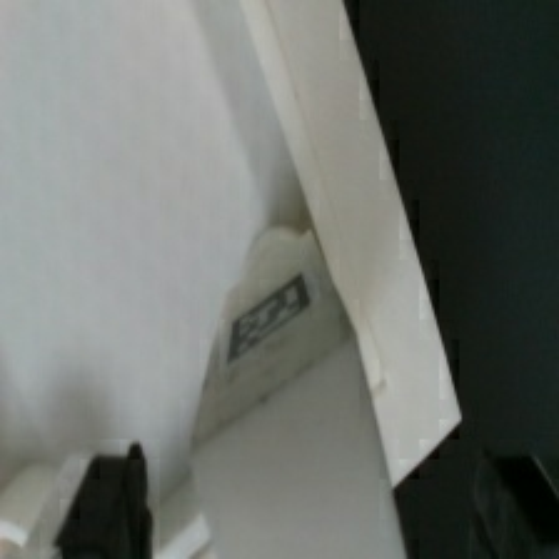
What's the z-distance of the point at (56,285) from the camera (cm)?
15.9 centimetres
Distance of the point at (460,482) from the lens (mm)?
176 millimetres
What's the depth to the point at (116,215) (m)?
0.156 metres
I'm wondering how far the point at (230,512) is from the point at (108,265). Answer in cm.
11.0 centimetres
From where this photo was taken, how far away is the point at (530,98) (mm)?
158 millimetres
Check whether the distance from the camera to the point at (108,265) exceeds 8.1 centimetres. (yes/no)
Yes
